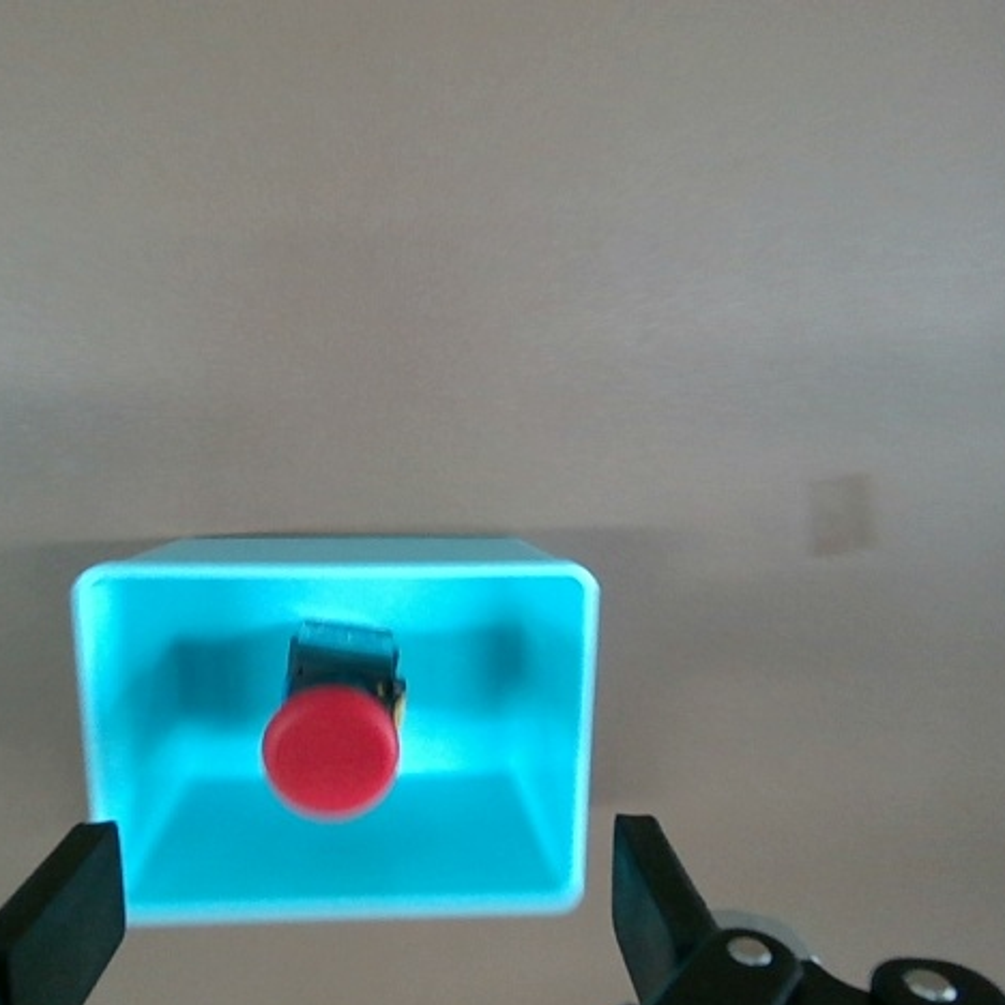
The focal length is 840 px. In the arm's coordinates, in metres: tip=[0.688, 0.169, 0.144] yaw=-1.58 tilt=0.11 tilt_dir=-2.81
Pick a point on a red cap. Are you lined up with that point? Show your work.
Red cap: pixel (329, 746)
Spot straight below the gripper: (379, 686)
Offset right in the image: about -0.014 m
Offset up in the image: about -0.011 m
Image right, in the arm's axes = (cos(yaw), sin(yaw)) = (cos(-1.58), sin(-1.58)) = (-0.009, -1.000)
Image up, in the arm's axes = (-sin(yaw), cos(yaw)) = (1.000, -0.009)
Move = offset right * image right + offset up * image up = -0.014 * (-0.009, -1.000) + (-0.011) * (1.000, -0.009) = (-0.011, 0.014) m
Target = tip + move = (0.688, 0.169) + (-0.011, 0.014) = (0.677, 0.183) m
Length of the move = sqrt((-0.011)^2 + 0.014^2) = 0.018 m
Lined up (within 0.02 m)? 0.018 < 0.02, so yes
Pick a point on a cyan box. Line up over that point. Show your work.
Cyan box: pixel (187, 623)
Spot straight below the gripper: (379, 686)
Offset right in the image: about -0.071 m
Offset up in the image: about -0.001 m
Image right, in the arm's axes = (cos(yaw), sin(yaw)) = (cos(-1.58), sin(-1.58)) = (-0.009, -1.000)
Image up, in the arm's axes = (-sin(yaw), cos(yaw)) = (1.000, -0.009)
Move = offset right * image right + offset up * image up = -0.071 * (-0.009, -1.000) + (-0.001) * (1.000, -0.009) = (0.000, 0.071) m
Target = tip + move = (0.688, 0.169) + (0.000, 0.071) = (0.688, 0.240) m
Length of the move = sqrt(0.000^2 + 0.071^2) = 0.071 m
Lined up before the move (within 0.02 m)? 0.071 >= 0.02, so no
